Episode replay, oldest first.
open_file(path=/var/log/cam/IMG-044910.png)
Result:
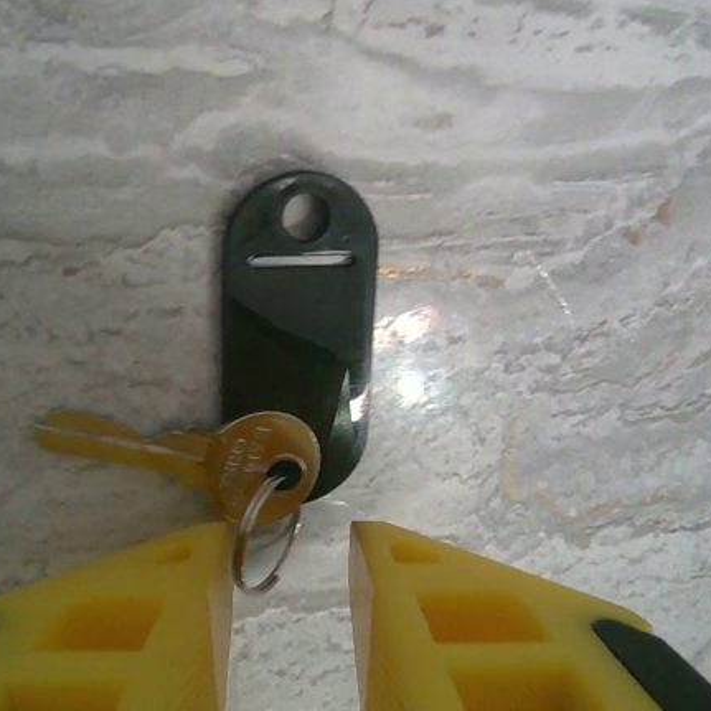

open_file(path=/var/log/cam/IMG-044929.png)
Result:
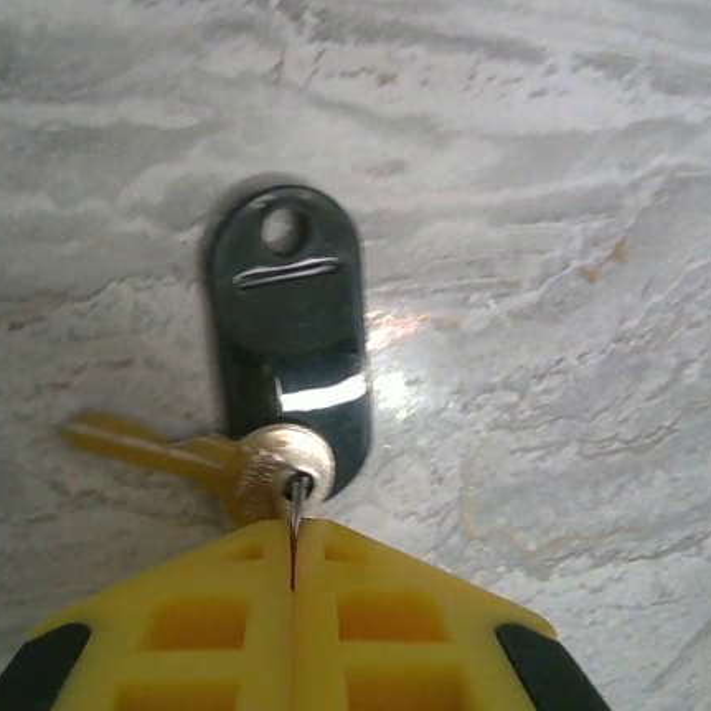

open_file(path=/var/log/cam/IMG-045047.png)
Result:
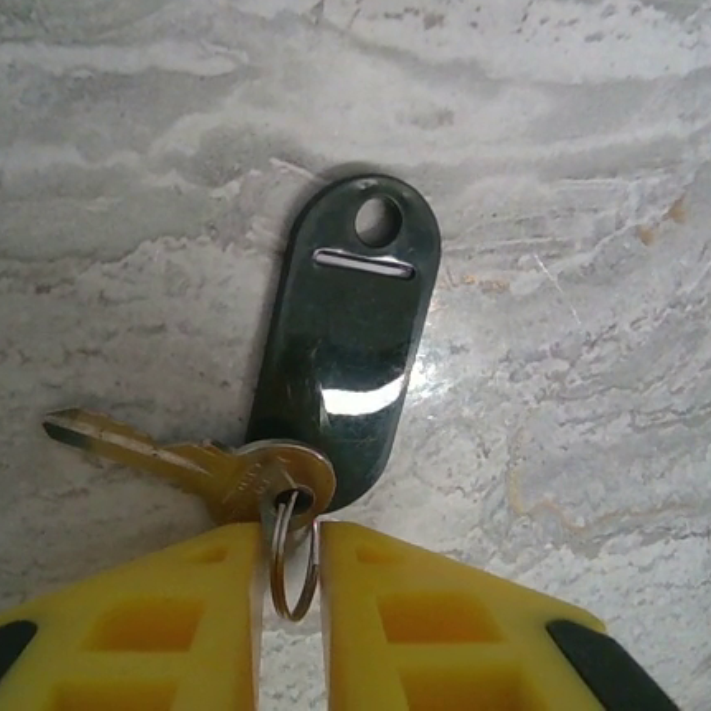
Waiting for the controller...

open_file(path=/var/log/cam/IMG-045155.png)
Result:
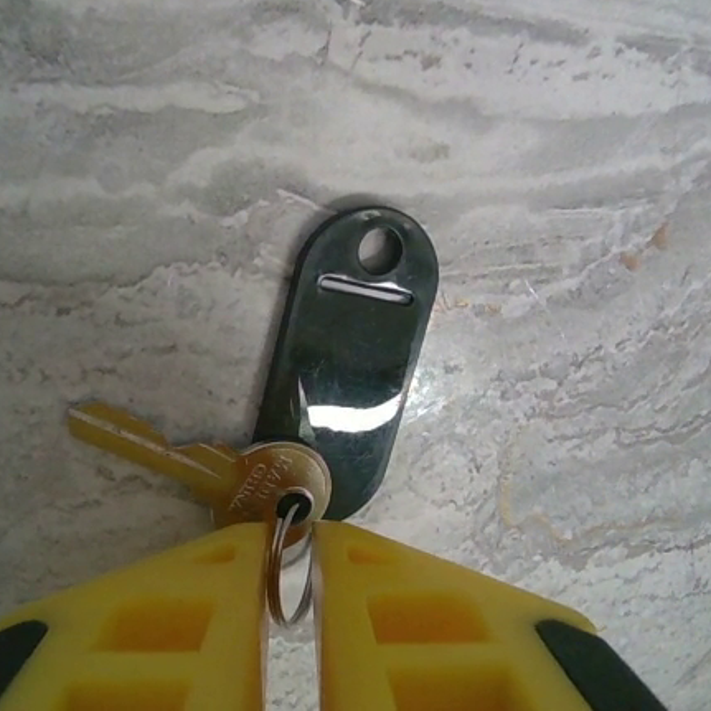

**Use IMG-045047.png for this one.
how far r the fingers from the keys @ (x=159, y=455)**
approximately 0.026 m

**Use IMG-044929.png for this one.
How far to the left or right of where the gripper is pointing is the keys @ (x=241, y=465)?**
0.007 m to the left

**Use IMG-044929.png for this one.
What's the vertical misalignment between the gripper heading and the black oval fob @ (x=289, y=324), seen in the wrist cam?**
0.031 m up

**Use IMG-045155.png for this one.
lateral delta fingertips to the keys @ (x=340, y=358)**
0.007 m to the right

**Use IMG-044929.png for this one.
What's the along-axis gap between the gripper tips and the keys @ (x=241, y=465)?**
approximately 0.005 m

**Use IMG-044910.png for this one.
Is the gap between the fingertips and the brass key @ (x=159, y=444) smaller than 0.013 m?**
no

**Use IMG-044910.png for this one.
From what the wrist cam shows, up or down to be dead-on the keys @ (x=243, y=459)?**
up

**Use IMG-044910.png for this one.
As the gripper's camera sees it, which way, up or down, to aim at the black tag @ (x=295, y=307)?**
up

